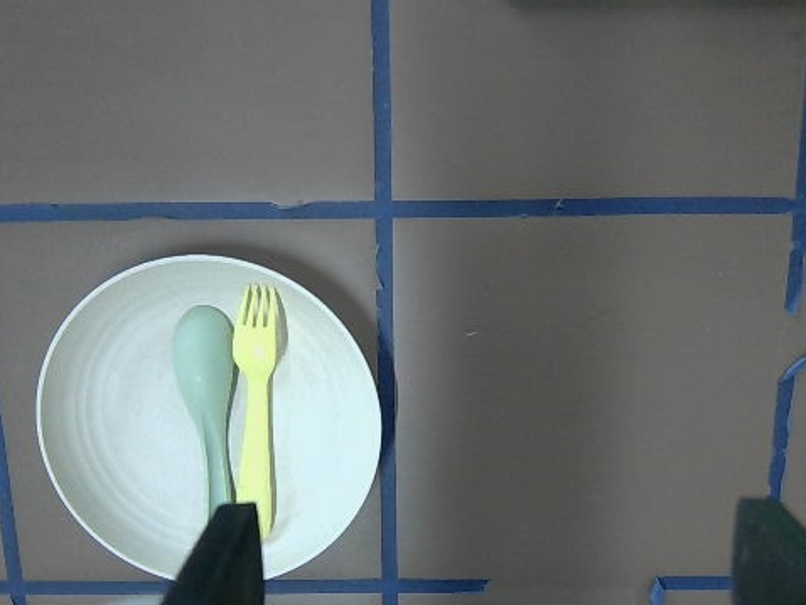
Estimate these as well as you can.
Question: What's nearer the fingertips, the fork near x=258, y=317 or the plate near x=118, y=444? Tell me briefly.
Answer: Looks like the fork.

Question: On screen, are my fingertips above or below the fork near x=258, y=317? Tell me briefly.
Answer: In the picture, the fingertips are below the fork near x=258, y=317.

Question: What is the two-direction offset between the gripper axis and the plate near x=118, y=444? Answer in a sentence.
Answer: It's 21.2 cm left and 9.3 cm down in the gripper's frame.

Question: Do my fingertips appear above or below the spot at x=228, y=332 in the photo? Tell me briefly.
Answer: In the photo, the fingertips are below the spot at x=228, y=332.

